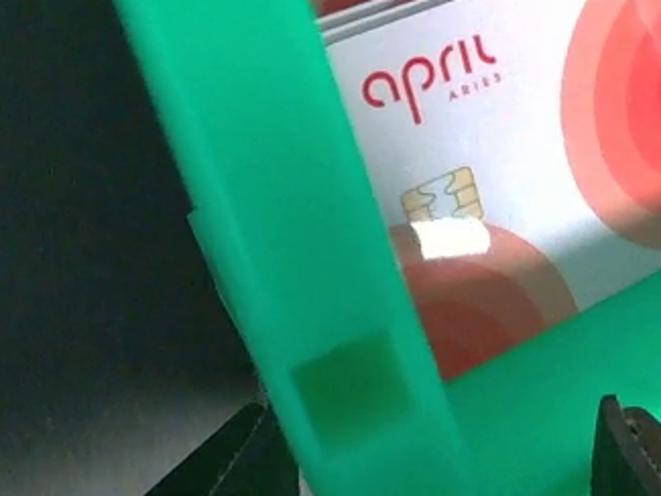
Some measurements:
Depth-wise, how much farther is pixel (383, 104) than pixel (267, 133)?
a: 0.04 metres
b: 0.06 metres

a

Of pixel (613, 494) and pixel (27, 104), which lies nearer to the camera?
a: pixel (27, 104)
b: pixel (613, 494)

b

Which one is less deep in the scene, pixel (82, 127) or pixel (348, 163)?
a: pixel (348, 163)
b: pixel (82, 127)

a

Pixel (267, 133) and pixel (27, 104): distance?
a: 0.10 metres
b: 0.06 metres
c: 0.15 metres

b

